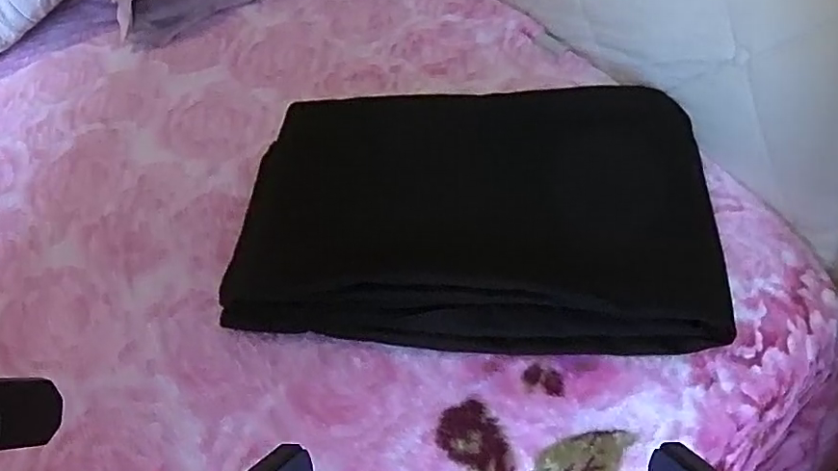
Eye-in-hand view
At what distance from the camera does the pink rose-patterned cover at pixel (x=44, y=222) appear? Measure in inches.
22 in
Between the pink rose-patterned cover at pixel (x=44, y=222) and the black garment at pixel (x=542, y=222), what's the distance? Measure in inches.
17 in
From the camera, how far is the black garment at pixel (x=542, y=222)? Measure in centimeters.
49 cm
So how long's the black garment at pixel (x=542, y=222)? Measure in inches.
14 in
